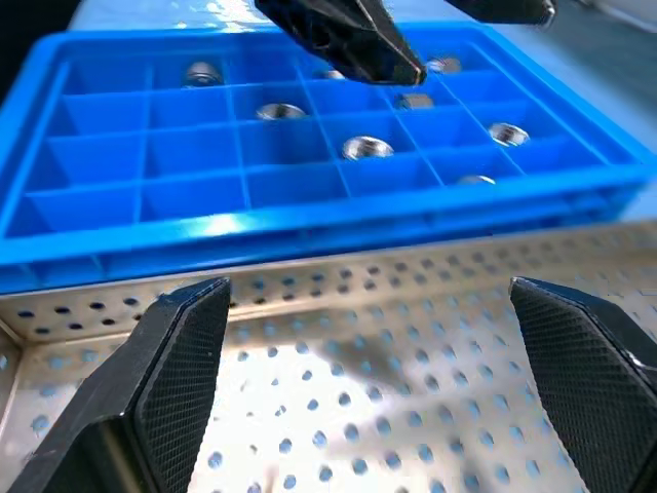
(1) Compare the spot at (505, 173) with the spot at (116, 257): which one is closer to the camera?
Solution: the spot at (116, 257)
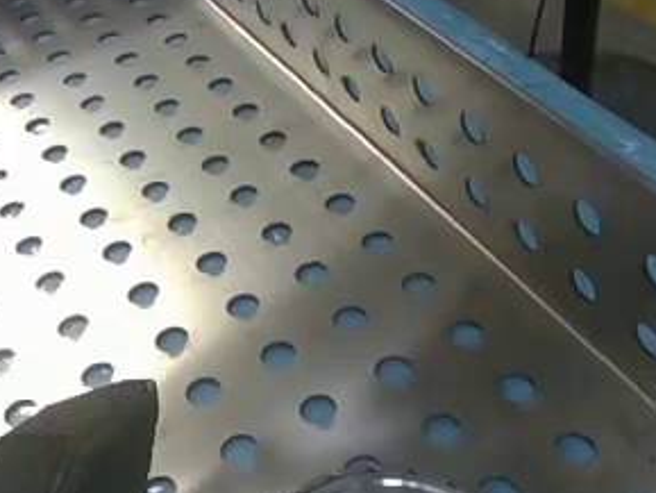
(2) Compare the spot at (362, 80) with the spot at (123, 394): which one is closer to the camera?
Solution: the spot at (123, 394)
